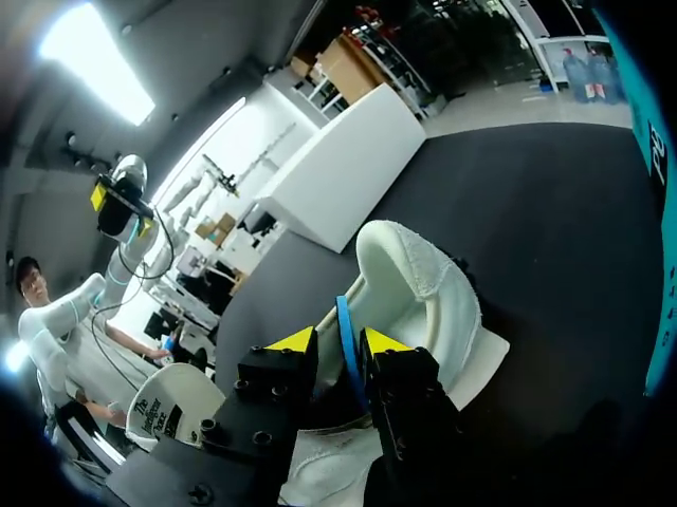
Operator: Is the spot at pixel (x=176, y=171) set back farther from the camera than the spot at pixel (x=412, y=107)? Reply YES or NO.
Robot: YES.
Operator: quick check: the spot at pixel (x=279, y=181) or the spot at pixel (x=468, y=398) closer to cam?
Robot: That's the spot at pixel (x=468, y=398).
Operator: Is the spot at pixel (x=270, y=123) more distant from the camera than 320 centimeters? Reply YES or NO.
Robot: YES.
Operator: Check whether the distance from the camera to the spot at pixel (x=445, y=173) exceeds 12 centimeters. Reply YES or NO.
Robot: YES.
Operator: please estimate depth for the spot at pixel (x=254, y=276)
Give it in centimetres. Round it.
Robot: It's 64 centimeters away.
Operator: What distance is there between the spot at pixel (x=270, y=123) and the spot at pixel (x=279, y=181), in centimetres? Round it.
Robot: I'd say 492 centimeters.
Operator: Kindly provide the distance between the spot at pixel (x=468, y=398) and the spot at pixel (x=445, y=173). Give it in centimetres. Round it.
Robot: Best guess: 28 centimeters.
